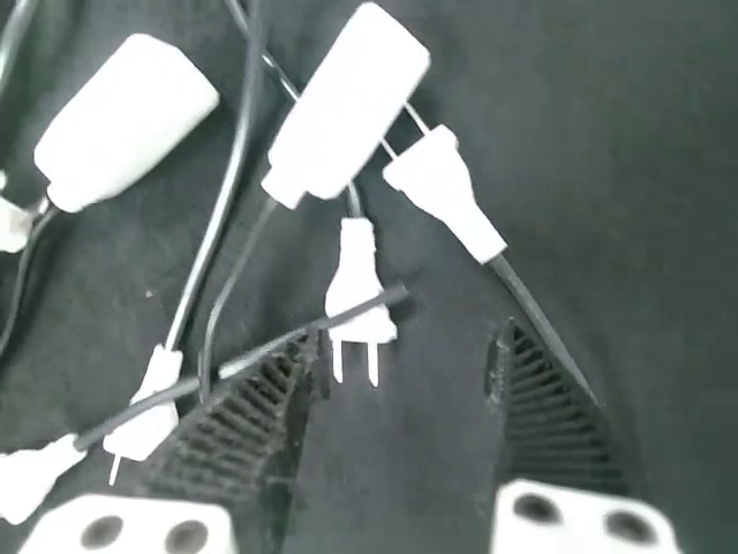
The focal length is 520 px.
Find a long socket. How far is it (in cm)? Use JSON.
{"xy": [345, 104], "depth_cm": 14.1}
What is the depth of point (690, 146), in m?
0.166
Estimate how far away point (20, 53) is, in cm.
15.9
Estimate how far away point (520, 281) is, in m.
0.173
